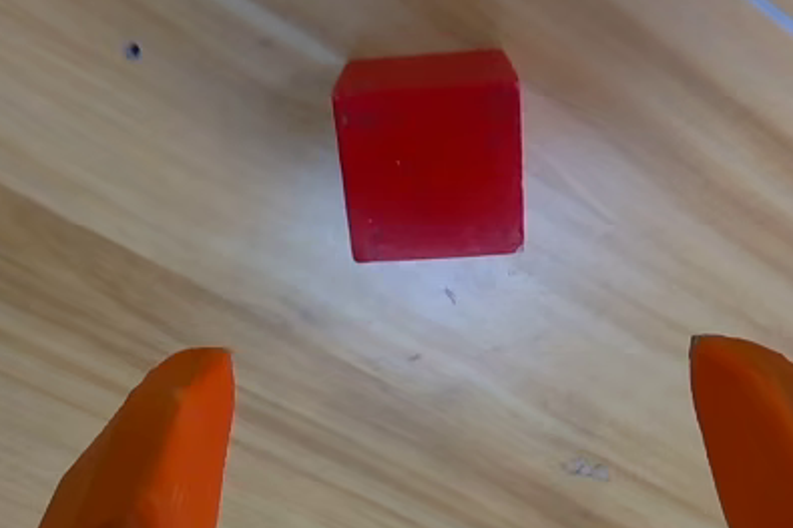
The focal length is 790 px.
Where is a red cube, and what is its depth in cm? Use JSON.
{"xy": [426, 125], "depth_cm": 16.9}
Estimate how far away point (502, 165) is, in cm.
17.3
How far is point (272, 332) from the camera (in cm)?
23.9
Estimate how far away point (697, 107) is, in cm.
20.7
